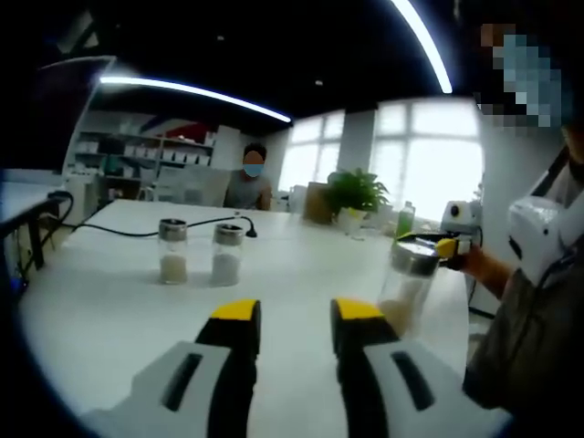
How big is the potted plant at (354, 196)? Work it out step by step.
Actual span ≈ 32.0 cm
Edges: (334, 172), (368, 213)
Apparent span = √((368 − 334)² + (213 − 172)²) = 53 px
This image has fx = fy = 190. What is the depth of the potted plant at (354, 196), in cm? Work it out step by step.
Distance from the camera = focal length × actual span / apparent span = 190 × 32.0 / 53 = 114.7 cm
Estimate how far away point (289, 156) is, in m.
4.35
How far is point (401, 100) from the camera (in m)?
2.29
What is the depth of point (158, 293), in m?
0.20
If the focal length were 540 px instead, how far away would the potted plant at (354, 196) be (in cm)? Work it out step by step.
Distance from the camera = focal length × actual span / apparent span = 540 × 32.0 / 53 = 326.0 cm
